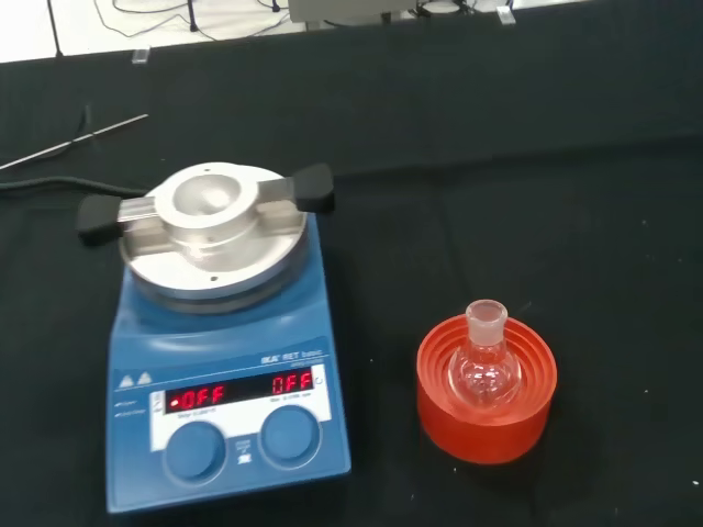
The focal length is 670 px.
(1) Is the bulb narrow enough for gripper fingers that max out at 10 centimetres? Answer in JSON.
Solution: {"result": true}
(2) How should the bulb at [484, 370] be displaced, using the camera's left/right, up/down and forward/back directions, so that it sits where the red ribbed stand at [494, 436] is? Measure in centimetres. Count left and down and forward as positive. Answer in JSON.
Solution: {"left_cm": -0.3, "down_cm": 4.0, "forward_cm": -1.5}
